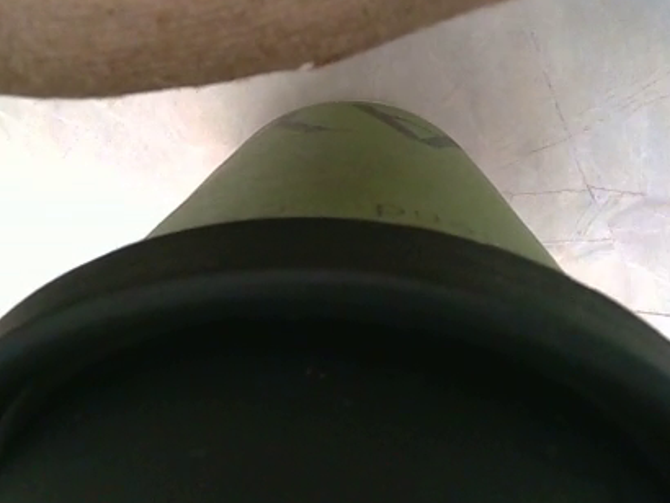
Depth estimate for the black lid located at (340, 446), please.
4.6 centimetres
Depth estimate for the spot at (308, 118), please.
13.0 centimetres
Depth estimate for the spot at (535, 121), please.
14.8 centimetres
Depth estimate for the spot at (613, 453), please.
5.3 centimetres
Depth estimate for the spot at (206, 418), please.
4.8 centimetres
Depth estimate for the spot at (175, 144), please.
15.5 centimetres
